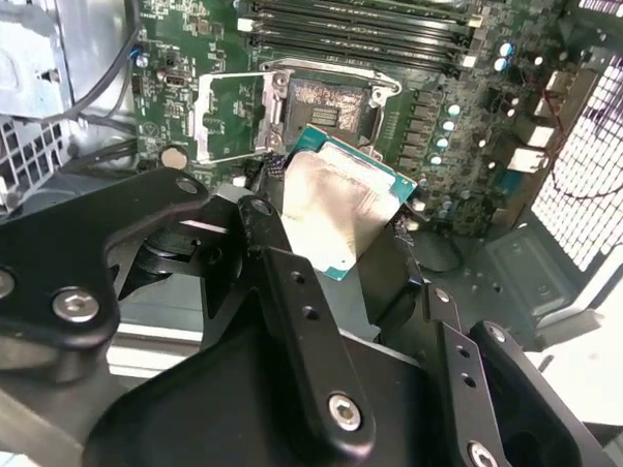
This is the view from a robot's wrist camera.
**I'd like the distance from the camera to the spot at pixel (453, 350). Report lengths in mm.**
approximately 91 millimeters

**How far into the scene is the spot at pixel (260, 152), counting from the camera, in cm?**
approximately 32.6 centimeters

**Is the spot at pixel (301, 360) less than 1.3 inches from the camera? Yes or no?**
no

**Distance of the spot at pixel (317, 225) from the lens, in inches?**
approximately 5.9 inches

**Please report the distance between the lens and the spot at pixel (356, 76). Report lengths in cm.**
approximately 29.1 centimeters

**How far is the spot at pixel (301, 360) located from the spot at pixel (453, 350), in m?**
approximately 0.042 meters

